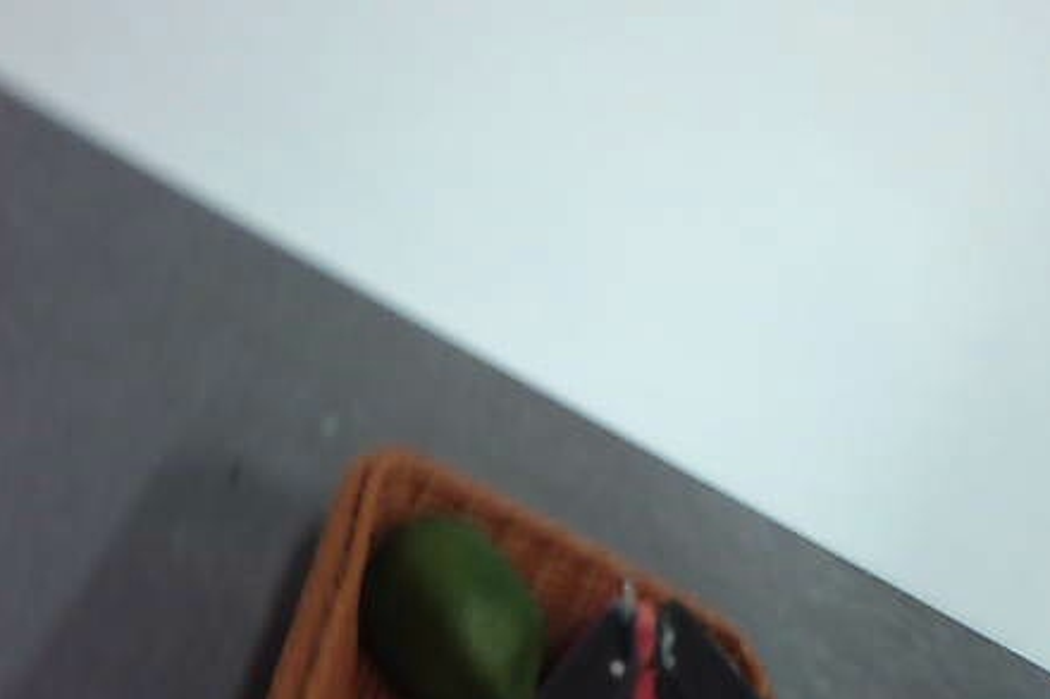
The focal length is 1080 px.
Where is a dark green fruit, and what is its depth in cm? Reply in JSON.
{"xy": [452, 626], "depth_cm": 37.7}
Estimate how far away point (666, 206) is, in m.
0.737
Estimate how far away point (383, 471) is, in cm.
41.0
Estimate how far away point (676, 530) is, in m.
0.714
